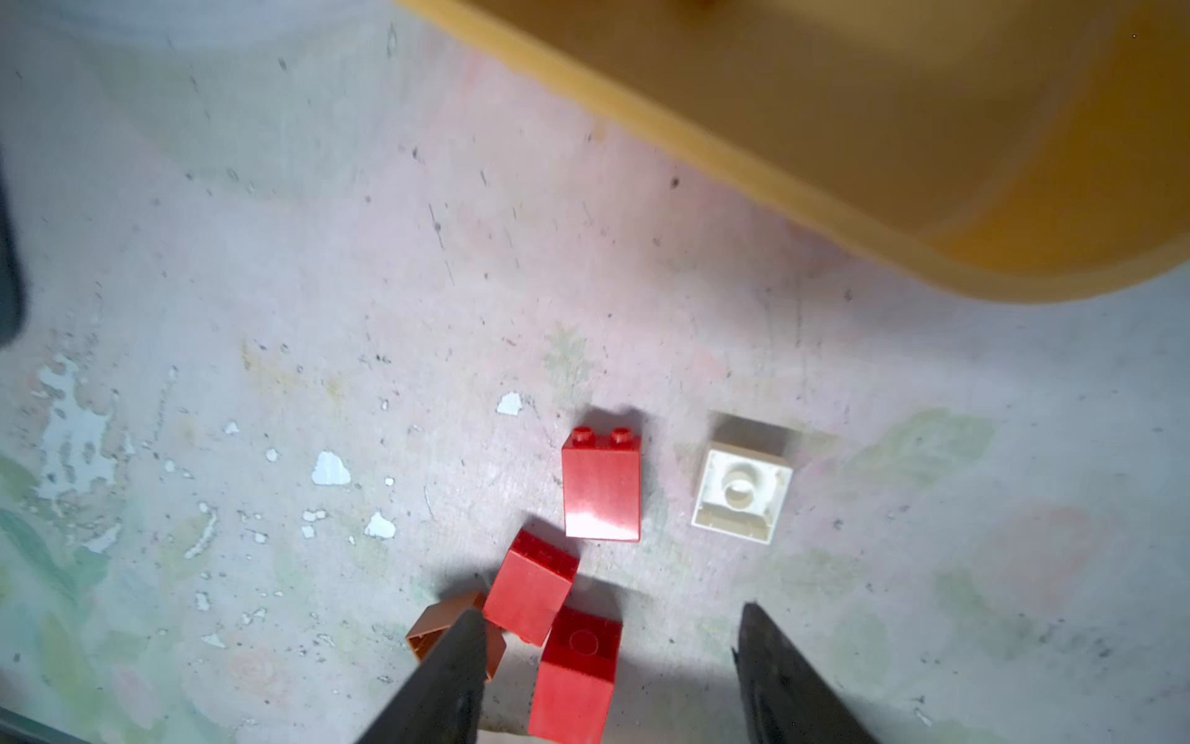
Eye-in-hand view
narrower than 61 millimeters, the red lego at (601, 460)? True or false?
True.
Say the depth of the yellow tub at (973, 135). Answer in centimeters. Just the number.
14.1
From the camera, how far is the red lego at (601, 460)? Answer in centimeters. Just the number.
16.9
